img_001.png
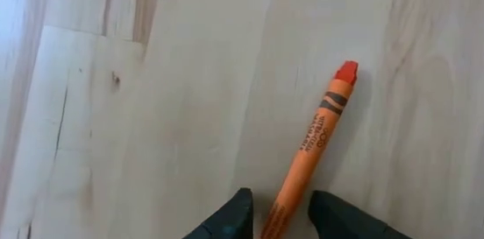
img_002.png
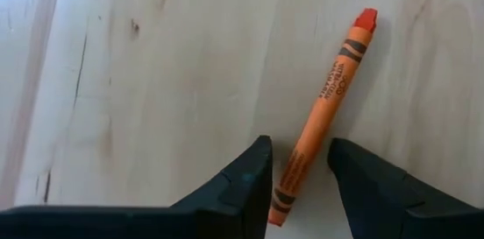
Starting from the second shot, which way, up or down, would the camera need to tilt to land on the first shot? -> up
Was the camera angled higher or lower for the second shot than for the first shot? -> lower
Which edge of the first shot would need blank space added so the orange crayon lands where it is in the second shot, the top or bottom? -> bottom
